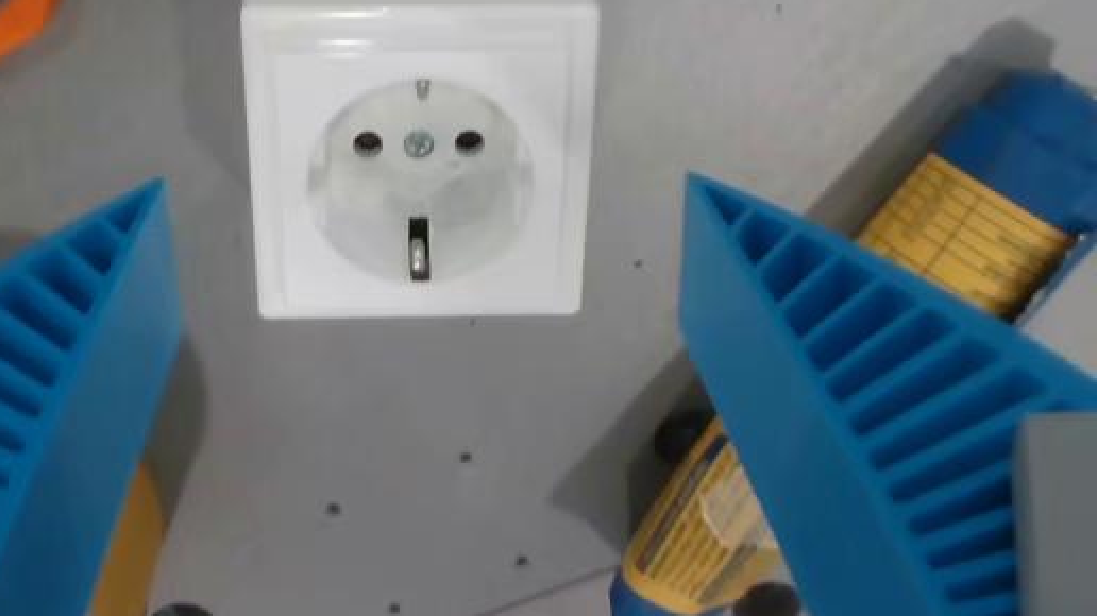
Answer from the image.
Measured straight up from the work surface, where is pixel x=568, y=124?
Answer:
roughly 1.8 in
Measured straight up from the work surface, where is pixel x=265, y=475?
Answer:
roughly 0.0 in
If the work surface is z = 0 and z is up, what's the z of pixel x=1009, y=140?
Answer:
roughly 0.8 in
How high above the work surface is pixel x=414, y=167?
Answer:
roughly 1.3 in
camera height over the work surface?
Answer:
roughly 9.9 in
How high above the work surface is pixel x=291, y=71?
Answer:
roughly 1.8 in
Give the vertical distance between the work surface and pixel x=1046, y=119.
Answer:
roughly 0.7 in
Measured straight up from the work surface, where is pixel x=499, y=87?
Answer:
roughly 1.9 in
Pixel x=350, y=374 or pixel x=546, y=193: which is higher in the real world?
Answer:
pixel x=546, y=193
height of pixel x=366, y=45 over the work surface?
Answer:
roughly 1.8 in
